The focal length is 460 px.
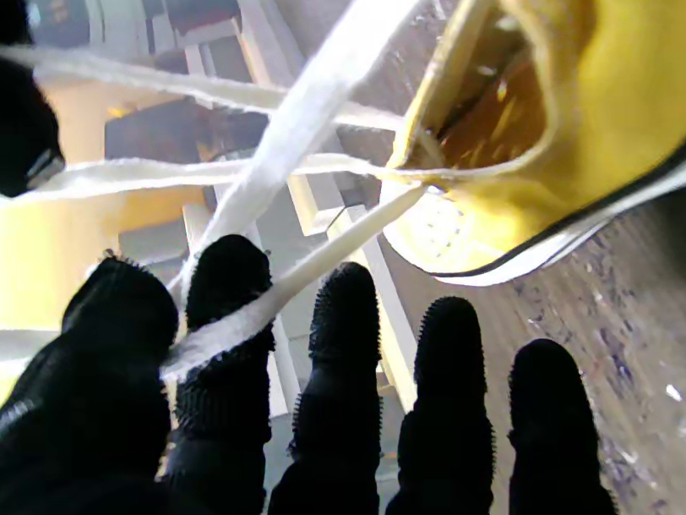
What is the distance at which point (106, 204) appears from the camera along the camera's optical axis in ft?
1.982

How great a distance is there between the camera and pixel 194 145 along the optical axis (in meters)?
0.667

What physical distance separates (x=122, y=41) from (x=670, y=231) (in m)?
0.897

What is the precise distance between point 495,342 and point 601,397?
8.9cm

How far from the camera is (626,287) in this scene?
0.155 metres

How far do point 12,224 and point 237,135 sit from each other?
1.066 feet

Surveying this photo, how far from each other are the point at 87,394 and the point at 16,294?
61.5 centimetres

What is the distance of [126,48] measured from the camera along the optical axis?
2.583ft

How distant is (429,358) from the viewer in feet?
0.379

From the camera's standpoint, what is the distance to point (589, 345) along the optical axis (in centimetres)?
18.4

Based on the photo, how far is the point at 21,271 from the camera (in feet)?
1.853

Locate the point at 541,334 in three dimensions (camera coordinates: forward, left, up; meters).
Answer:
(0.216, -0.092, -0.036)

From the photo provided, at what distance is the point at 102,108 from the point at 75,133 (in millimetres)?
57

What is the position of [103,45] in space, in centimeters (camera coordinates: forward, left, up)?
(79.0, 41.6, 36.8)

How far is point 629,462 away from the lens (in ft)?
0.582

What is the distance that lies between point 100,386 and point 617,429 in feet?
0.620

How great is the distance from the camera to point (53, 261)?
22.46 inches

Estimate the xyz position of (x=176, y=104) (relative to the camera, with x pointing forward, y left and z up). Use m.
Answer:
(0.704, 0.256, 0.235)

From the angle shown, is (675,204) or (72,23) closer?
(675,204)
